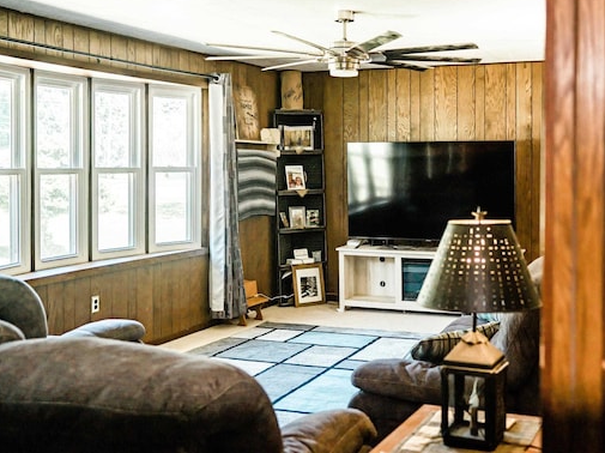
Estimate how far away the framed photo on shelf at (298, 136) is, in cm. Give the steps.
Edge pixels: (281, 138), (314, 138)
Actual size: about 33.7 cm
Apparent size = 314 - 281 = 33 px
Focal length: about 720 px
Depth = focal length * actual size / apparent size = 720 * 33.7 / 33 = 735.3 cm
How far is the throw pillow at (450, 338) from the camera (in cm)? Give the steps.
Edge pixels: (410, 357), (499, 325)
Actual size: about 41.8 cm
Apparent size = sqrt((499 - 410)^2 + (357 - 325)^2) = 95 px
Depth = focal length * actual size / apparent size = 720 * 41.8 / 95 = 316.8 cm
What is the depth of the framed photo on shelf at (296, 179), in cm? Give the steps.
Edge pixels: (295, 165), (295, 190)
Actual size: about 26.7 cm
Apparent size = 190 - 165 = 25 px
Depth = focal length * actual size / apparent size = 720 * 26.7 / 25 = 769.0 cm
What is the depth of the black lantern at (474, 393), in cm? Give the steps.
Edge pixels: (458, 350), (455, 447)
Actual size: about 28.6 cm
Apparent size = sqrt((458 - 455)^2 + (447 - 350)^2) = 97 px
Depth = focal length * actual size / apparent size = 720 * 28.6 / 97 = 212.3 cm
